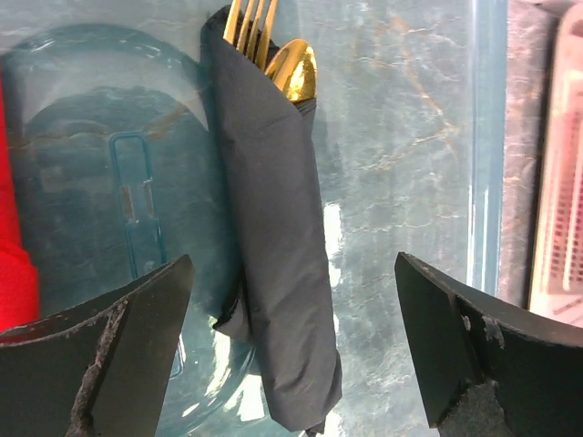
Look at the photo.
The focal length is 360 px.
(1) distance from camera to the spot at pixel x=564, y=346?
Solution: That's 57 mm.
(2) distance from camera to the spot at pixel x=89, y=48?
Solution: That's 130 mm.
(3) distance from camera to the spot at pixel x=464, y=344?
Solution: That's 89 mm.
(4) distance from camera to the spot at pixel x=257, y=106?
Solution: That's 142 mm.
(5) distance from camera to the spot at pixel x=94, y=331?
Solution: That's 79 mm.
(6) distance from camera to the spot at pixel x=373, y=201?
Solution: That's 215 mm.
